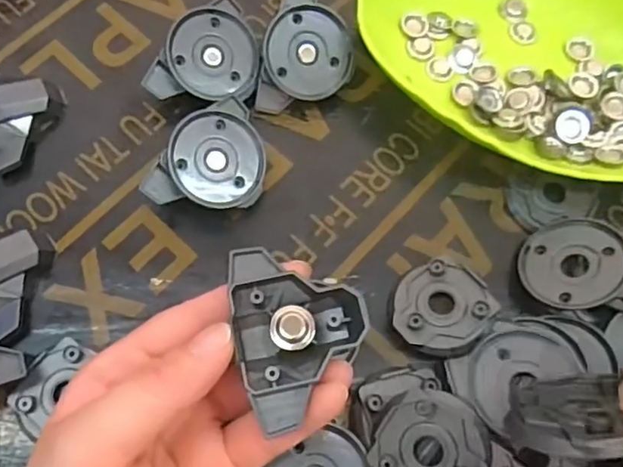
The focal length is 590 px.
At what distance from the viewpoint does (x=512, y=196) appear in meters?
0.277

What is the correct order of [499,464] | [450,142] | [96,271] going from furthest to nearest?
[450,142] > [96,271] > [499,464]

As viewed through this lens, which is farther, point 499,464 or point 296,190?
point 296,190

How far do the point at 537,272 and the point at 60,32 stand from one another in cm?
25.4

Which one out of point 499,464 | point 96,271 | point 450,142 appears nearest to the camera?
point 499,464

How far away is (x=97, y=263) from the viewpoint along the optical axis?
25.3cm

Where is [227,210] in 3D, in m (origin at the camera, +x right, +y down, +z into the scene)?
(-0.038, -0.010, 0.265)

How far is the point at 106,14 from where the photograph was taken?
0.976 ft

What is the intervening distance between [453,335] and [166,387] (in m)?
0.122

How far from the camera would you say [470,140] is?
0.285 m

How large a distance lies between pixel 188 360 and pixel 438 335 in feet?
0.362

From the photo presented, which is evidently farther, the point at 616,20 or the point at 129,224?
the point at 616,20

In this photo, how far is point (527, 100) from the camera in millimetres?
286

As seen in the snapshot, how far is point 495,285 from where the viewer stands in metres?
0.267

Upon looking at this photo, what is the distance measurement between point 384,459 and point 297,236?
10.0 cm

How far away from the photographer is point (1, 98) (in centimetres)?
26.1

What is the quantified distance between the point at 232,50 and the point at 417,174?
104 mm

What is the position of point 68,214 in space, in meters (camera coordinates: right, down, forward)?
(-0.109, -0.008, 0.260)

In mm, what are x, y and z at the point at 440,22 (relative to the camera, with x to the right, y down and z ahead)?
(64, -106, 303)

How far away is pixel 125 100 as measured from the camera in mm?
282

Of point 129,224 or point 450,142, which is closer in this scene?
point 129,224

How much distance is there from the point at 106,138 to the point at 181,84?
4.4cm

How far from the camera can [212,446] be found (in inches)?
7.86
